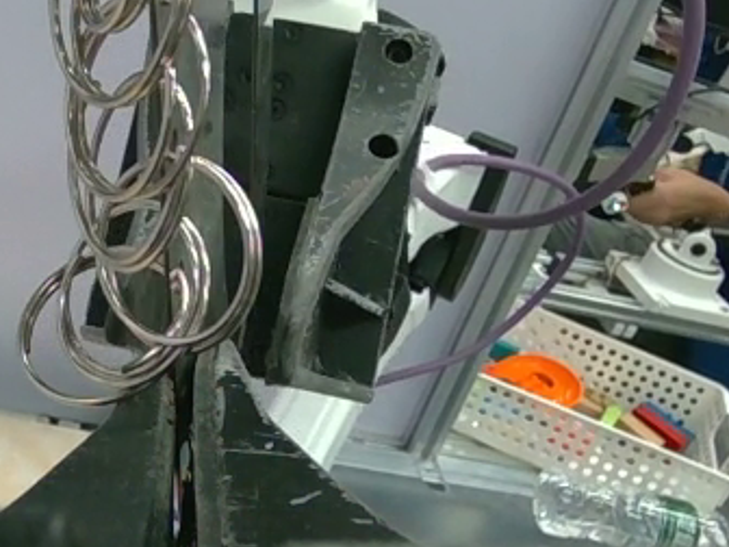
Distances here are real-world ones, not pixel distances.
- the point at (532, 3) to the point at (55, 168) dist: 41.8 centimetres
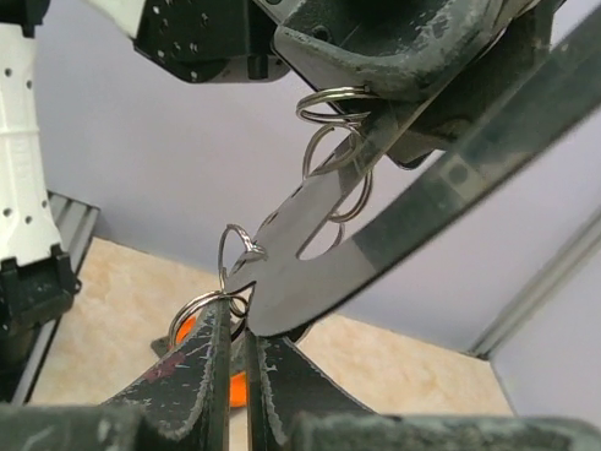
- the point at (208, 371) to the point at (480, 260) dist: 87.0 centimetres
